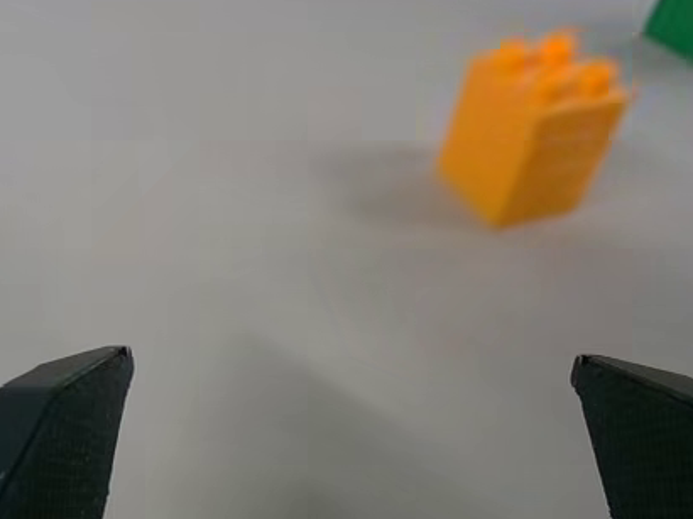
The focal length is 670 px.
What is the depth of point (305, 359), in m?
0.15
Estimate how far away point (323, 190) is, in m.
0.20
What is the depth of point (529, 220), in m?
0.19
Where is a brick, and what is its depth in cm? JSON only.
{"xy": [534, 125], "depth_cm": 17.4}
